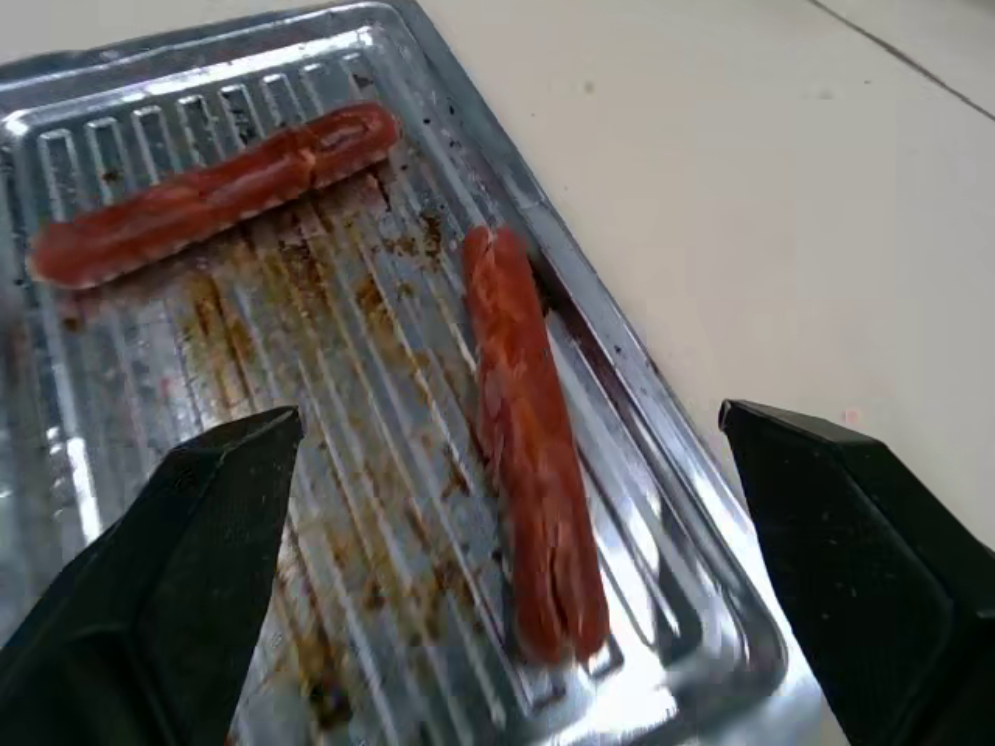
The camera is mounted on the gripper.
The object referred to as the sausage @ <523, 428> is roughly eleven centimetres long.
The true width of the sausage @ <523, 428> is two centimetres.
From the lens, the sausage @ <523, 428> is about fourteen centimetres away.
